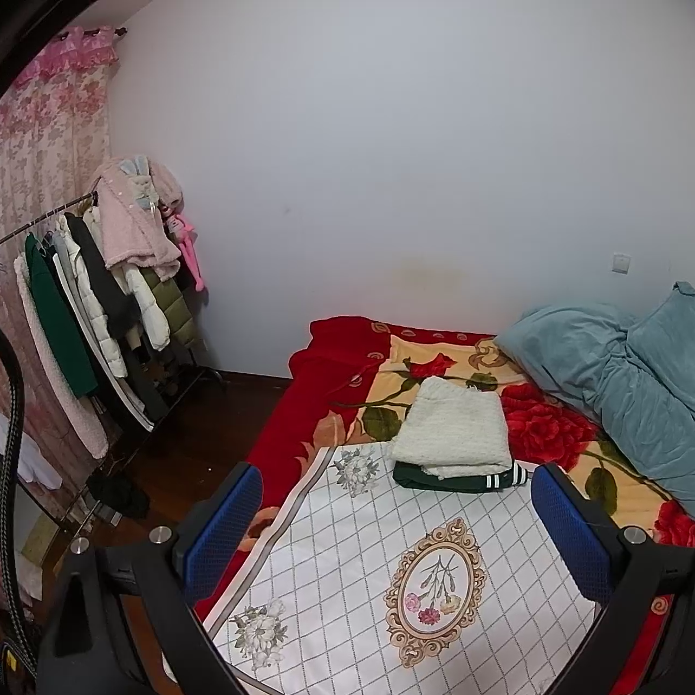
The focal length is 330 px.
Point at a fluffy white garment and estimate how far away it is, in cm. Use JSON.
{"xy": [453, 429], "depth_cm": 82.2}
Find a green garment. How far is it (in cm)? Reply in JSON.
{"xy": [408, 475], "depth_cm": 82.6}
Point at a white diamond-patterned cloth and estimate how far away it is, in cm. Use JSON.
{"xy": [321, 570], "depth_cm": 64.7}
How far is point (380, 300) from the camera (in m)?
1.452
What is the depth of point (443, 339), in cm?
141.7
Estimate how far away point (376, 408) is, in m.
1.095
